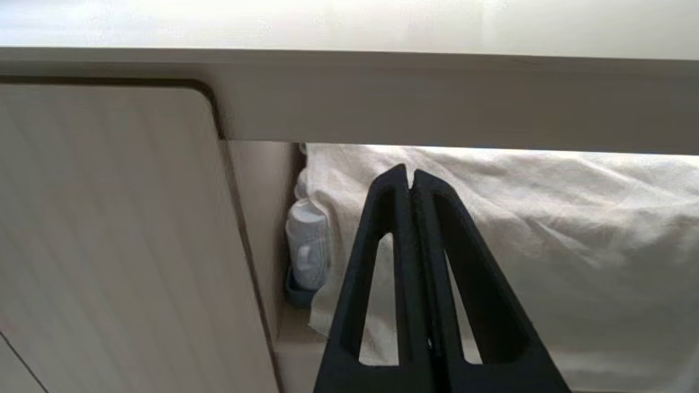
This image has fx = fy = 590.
**Question:** how much further back is the spot at (583, 291) compared to the spot at (334, 120)
(a) 0.118 m (b) 0.250 m
**Answer:** (b)

**Question:** distance from the spot at (626, 86) to the spot at (512, 69)?
(a) 0.166 m (b) 0.101 m
**Answer:** (b)

**Question:** what is distance of the spot at (589, 264) to the camera
(a) 1.748 m (b) 0.799 m (c) 2.584 m (d) 1.182 m
**Answer:** (b)

**Question:** From where this photo was taken, how far away is the spot at (578, 121)?
(a) 0.312 m (b) 0.534 m
**Answer:** (b)

**Question:** I'm checking: the spot at (626, 86) further than 1 m from the camera?
(a) Yes (b) No
**Answer:** (b)

